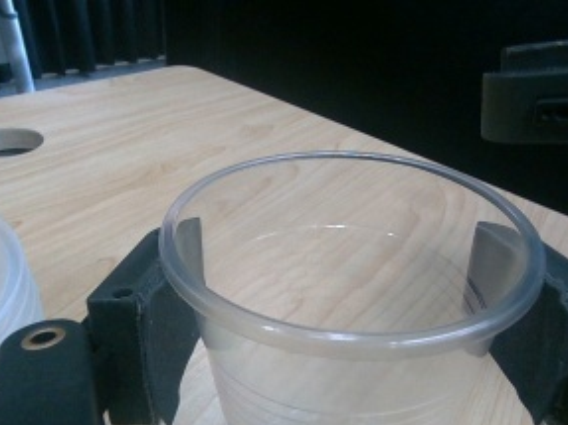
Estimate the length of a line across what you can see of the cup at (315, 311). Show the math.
Real size ≈ 5.2 cm
Edge pixels: (197, 310), (522, 315)
Size in the image = √((522 - 197)² + (315 - 310)²) = 325 px
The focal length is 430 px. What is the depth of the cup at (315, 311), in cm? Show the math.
Depth = focal length × real size / size in the image = 430 × 5.2 / 325 = 6.9 cm
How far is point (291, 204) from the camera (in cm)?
13.0
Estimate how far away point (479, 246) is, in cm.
9.9
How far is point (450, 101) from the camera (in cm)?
109.1
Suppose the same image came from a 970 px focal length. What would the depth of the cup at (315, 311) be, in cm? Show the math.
Depth = focal length × real size / size in the image = 970 × 5.2 / 325 = 15.5 cm
